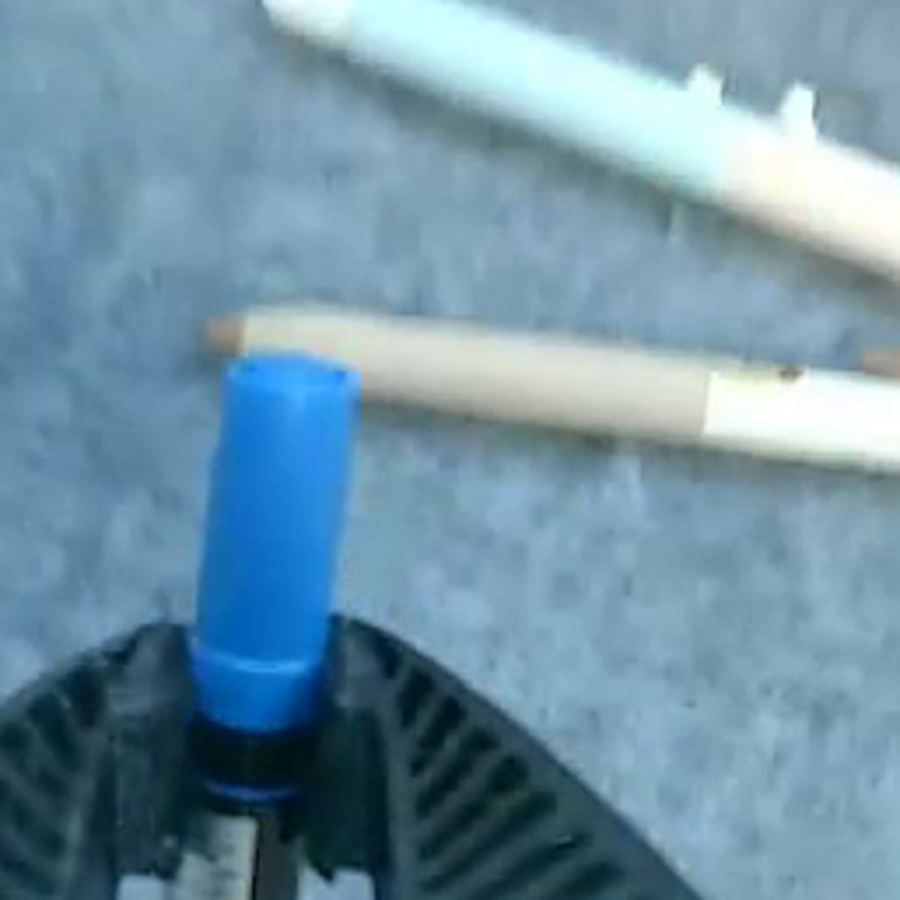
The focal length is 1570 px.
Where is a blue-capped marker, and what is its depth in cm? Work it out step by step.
Location: (274, 488)
Edges: (248, 734), (294, 355)
Size in pixels = √((294 - 248)² + (734 - 355)²) = 382 px
True size ≈ 2.9 cm
Distance = focal length · true size / size in pixels = 1570 · 2.9 / 382 = 11.9 cm
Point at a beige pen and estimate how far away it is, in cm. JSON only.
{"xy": [761, 418], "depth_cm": 20.7}
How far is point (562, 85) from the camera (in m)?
0.221
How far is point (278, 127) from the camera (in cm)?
23.1
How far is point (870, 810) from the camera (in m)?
0.201
